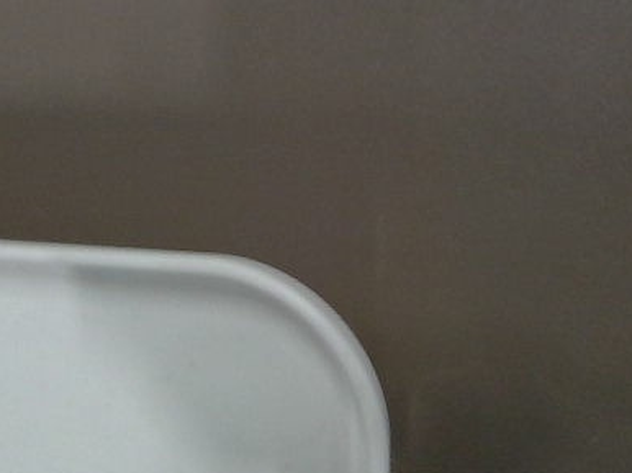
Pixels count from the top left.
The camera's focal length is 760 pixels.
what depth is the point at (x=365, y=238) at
192 mm
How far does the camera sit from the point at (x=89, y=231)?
221 mm
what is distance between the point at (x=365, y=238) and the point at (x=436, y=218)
19 mm
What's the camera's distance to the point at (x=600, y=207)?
172 mm
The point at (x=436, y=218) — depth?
185 mm
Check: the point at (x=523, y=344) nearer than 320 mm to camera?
yes
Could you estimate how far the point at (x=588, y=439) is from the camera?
182 mm
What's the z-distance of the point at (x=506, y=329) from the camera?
184 mm
